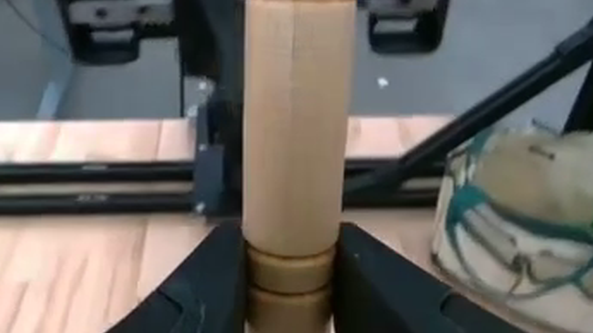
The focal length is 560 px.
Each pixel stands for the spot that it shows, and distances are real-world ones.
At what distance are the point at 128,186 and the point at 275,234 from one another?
23.29 inches

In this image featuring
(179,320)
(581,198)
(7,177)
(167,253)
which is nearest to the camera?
(179,320)

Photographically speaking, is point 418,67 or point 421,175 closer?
point 421,175

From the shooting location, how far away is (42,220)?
1.994ft

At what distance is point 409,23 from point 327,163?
208 mm

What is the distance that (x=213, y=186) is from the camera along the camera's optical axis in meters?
0.63

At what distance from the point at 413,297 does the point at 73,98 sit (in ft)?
7.86

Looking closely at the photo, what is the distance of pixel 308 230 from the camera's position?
0.09 metres

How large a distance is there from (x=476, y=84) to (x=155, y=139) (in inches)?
84.07

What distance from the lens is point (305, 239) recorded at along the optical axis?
93mm

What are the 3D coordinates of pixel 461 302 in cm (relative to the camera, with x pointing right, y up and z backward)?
(2.1, -1.8, -7.4)

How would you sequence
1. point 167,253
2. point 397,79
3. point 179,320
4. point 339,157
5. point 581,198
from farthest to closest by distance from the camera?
point 397,79
point 167,253
point 581,198
point 339,157
point 179,320

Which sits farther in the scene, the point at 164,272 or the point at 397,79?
the point at 397,79

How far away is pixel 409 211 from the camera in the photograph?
0.67 meters

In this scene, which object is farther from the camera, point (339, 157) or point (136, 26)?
point (136, 26)

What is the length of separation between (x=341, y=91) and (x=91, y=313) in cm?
50.3

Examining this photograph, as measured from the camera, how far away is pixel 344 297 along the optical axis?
90 millimetres

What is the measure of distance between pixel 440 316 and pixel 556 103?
610mm

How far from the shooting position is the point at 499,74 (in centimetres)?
268.4

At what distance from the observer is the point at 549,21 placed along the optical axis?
3.17m

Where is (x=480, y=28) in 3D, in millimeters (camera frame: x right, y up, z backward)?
(965, 736, -3050)

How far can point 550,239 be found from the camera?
1.535 feet

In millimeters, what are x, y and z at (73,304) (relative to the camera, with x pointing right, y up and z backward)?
(-220, -136, -527)
